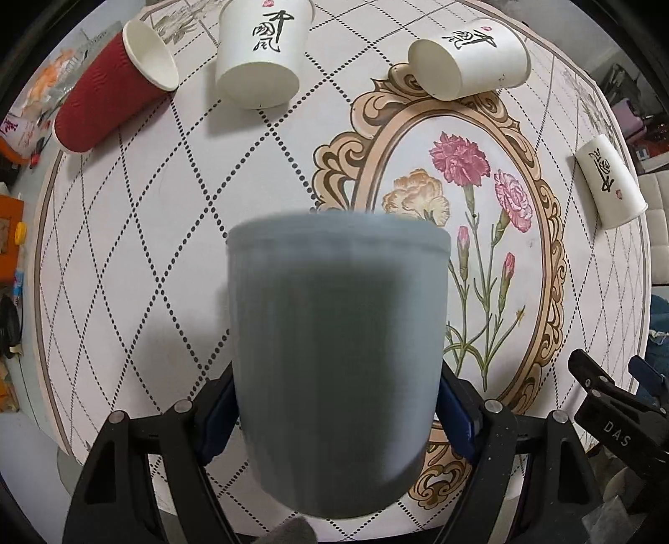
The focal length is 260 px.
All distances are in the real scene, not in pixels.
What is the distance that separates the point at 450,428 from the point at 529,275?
0.141 m

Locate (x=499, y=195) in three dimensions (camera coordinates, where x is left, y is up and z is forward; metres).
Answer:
(-0.119, 0.065, 0.153)

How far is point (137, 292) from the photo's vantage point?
13.8cm

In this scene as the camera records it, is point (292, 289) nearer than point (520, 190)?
Yes

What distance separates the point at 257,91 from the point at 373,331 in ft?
0.500

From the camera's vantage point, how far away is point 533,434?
0.056 metres

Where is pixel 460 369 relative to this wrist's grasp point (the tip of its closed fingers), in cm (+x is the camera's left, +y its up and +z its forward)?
(-8.2, -2.2, 1.9)

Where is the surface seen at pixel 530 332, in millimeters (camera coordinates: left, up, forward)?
(-150, -37, 154)

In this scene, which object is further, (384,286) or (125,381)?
(125,381)

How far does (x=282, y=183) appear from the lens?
144 mm

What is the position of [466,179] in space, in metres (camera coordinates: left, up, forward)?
(-0.090, 0.072, 0.151)

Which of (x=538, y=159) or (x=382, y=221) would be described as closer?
(x=382, y=221)

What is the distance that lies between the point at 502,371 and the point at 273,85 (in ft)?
0.807

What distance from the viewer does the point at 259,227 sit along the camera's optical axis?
0.074 meters

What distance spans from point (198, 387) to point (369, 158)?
18.3cm

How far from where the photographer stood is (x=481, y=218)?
0.151m

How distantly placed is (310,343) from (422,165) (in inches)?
5.46

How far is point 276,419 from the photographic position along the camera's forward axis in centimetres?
7.3

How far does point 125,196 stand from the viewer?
0.137m

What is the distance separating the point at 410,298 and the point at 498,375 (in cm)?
13.8

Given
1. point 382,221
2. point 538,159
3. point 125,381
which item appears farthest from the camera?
point 538,159

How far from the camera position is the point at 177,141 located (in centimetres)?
13.9

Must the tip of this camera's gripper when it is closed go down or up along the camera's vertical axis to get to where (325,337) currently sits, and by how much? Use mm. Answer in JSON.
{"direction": "up", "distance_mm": 20}

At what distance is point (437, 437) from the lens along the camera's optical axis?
149 mm

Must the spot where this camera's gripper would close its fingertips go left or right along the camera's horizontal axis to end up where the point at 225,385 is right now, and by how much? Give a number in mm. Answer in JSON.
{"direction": "left", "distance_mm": 44}

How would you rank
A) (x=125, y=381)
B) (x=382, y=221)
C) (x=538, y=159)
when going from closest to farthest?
(x=382, y=221) < (x=125, y=381) < (x=538, y=159)

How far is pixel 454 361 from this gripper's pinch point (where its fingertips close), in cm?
8.1
